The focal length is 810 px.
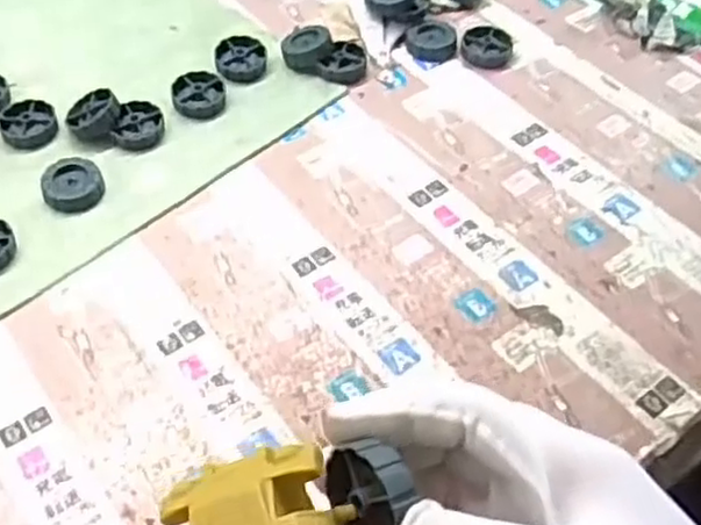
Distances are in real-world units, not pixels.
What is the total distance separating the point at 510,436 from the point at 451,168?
30.5cm

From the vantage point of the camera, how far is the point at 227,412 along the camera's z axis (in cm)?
43.5

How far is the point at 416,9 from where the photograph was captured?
632 millimetres

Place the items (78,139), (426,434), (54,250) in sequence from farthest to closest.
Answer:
(78,139) → (54,250) → (426,434)

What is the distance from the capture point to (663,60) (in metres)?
0.64

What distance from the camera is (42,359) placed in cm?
45.1

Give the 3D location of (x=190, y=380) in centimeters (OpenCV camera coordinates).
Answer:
(-8.9, 6.5, 44.6)

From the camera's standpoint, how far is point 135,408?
0.43 m

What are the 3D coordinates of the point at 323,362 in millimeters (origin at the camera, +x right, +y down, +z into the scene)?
(-15, 57, 457)

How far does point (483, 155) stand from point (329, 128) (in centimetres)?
10.9

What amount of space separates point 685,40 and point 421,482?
1.562 ft

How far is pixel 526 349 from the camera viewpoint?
46.8cm

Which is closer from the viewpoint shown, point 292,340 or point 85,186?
point 292,340

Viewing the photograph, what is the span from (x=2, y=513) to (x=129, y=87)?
1.030ft

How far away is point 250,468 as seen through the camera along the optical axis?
253 mm

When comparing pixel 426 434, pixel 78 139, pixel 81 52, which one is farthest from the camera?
pixel 81 52

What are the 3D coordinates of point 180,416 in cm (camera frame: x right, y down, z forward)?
(-9.1, 8.3, 43.3)

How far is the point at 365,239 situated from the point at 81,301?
0.18 m

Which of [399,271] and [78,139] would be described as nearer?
[399,271]

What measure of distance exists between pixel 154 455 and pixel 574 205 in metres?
0.31

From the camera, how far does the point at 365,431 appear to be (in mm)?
281

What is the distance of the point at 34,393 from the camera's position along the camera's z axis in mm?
437
